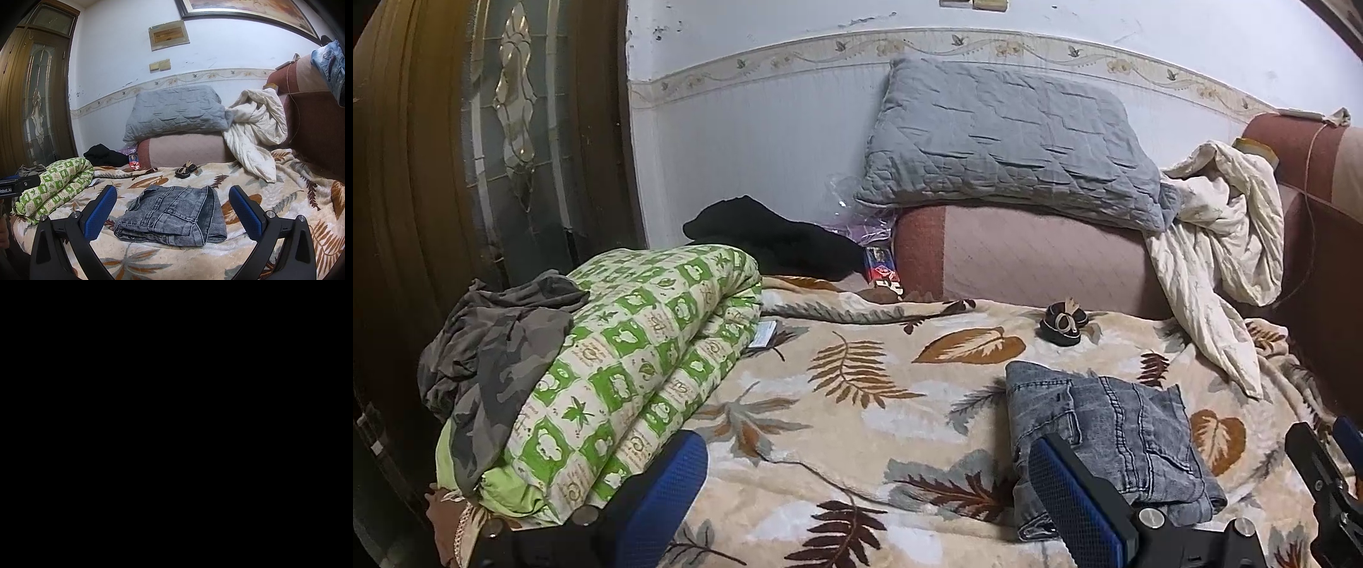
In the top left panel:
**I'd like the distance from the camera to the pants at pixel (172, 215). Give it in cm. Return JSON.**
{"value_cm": 24.0}

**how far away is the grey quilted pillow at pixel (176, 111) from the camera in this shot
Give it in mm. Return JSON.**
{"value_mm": 710}

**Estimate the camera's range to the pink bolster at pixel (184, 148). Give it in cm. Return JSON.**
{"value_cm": 70.0}

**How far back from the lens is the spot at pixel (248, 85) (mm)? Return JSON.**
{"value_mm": 801}

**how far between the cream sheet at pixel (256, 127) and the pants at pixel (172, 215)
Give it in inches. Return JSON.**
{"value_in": 24.2}

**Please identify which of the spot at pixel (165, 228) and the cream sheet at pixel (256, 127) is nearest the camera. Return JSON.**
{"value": "spot at pixel (165, 228)"}

